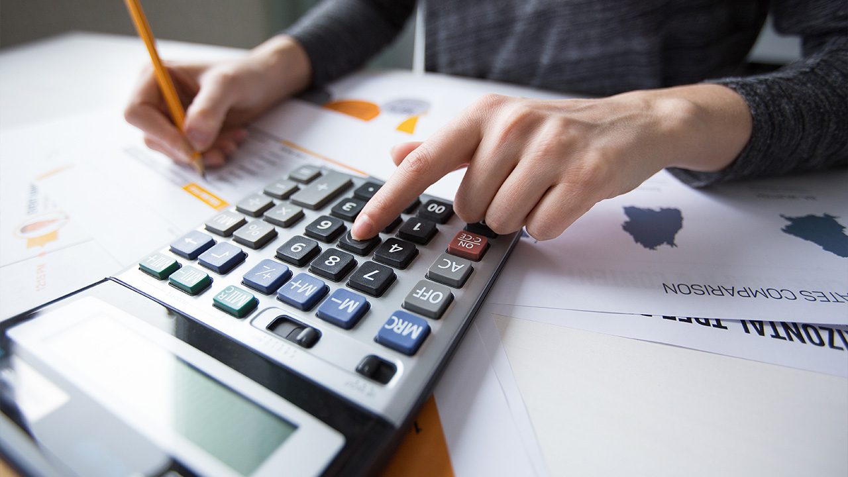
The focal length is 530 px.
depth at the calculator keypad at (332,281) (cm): 21.3
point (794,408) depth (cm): 17.8
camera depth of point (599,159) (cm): 22.1
